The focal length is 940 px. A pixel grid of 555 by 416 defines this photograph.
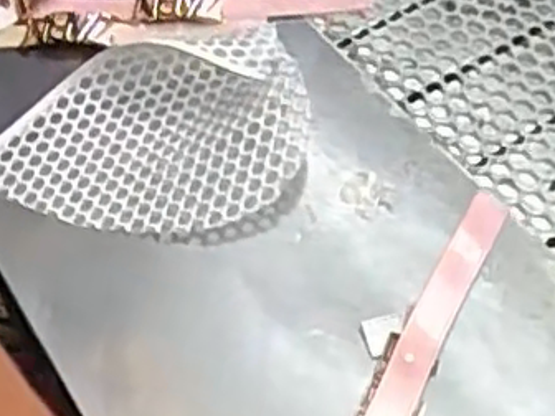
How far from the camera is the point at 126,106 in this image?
1.850ft

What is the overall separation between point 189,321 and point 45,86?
191mm

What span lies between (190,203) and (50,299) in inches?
3.65

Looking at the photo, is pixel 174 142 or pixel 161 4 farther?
pixel 161 4

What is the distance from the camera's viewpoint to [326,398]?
45.8 cm

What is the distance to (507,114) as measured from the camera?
586 millimetres

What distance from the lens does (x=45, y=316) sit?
49.8 cm

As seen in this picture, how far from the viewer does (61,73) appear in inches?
23.26

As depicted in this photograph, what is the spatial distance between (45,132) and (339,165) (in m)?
0.18

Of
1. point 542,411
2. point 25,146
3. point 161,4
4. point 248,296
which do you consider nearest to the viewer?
point 542,411

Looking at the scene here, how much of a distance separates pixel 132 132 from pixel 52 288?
11.0 cm

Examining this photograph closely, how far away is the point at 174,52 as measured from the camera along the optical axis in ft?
1.85

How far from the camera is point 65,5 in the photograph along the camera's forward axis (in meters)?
0.62

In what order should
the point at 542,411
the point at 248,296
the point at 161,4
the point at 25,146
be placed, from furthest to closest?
the point at 161,4 → the point at 25,146 → the point at 248,296 → the point at 542,411

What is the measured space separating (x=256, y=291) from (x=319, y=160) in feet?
0.29

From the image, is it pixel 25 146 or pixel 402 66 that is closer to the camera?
pixel 25 146

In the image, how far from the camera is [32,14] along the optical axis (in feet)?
2.05

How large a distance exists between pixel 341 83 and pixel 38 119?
0.19 m

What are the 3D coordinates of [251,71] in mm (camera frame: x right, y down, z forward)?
(-15, -81, 555)

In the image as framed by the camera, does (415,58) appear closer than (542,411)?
No

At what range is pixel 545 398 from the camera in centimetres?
45.6

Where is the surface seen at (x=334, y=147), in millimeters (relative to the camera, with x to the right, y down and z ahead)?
(33, -35, 543)

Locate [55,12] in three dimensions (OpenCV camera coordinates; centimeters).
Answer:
(-14.7, -13.0, 61.4)
